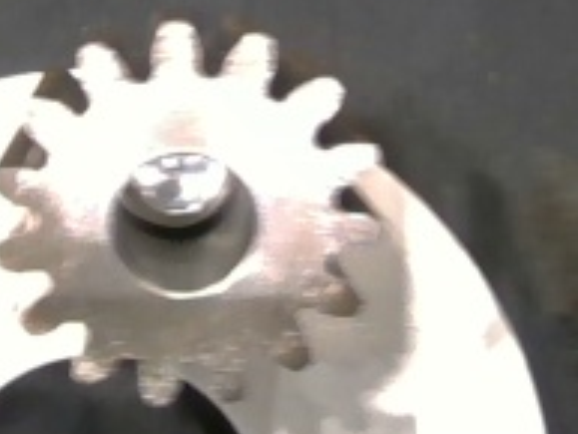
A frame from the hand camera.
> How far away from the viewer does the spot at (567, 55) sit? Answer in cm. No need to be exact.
about 16cm
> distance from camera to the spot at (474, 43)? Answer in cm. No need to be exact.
about 16cm
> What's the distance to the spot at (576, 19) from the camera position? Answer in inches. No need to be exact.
about 6in
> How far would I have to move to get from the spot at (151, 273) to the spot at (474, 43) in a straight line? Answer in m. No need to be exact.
about 0.07m
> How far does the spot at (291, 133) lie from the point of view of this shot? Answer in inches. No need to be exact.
about 4in
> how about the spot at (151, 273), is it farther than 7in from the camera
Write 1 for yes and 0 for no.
0
